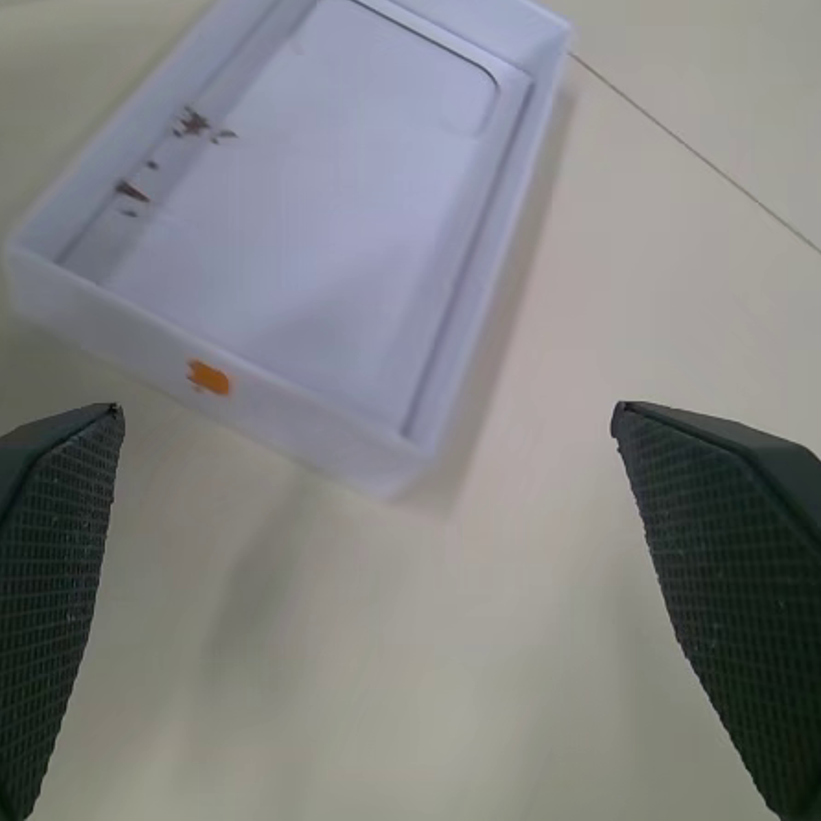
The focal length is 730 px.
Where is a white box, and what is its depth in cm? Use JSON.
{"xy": [277, 236], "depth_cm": 21.2}
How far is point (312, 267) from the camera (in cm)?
21.1
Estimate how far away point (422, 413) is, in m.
0.193
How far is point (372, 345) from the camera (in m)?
0.204
